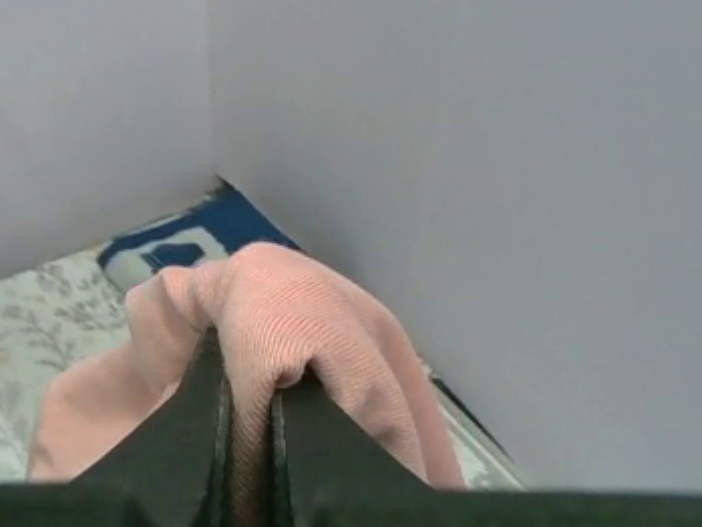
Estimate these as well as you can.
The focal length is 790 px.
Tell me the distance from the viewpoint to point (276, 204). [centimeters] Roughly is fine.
101
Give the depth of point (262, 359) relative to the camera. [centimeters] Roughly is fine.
11
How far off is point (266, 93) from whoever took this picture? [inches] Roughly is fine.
37
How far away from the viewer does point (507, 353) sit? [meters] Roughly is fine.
0.76
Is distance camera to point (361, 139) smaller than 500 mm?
Nope
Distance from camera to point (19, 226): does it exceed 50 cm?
Yep
